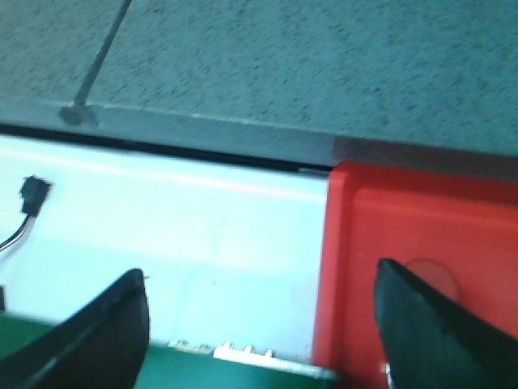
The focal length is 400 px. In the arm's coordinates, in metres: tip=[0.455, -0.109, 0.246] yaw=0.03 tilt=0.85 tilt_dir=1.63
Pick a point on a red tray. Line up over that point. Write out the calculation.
Red tray: at (401, 215)
Going straight down, the gripper lands at: (276, 359)
Offset right in the image: about 0.113 m
Offset up in the image: about 0.115 m
Image right, in the arm's axes = (cos(yaw), sin(yaw)) = (cos(0.03), sin(0.03)) = (1.000, 0.030)
Image up, in the arm's axes = (-sin(yaw), cos(yaw)) = (-0.030, 1.000)
Move = offset right * image right + offset up * image up = 0.113 * (1.000, 0.030) + 0.115 * (-0.030, 1.000) = (0.110, 0.118) m
New position = tip + move = (0.455, -0.109) + (0.110, 0.118) = (0.565, 0.009) m
Length of the move = sqrt(0.110^2 + 0.118^2) = 0.161 m
Lined up before moving (within 0.02 m)? 0.161 >= 0.02, so no
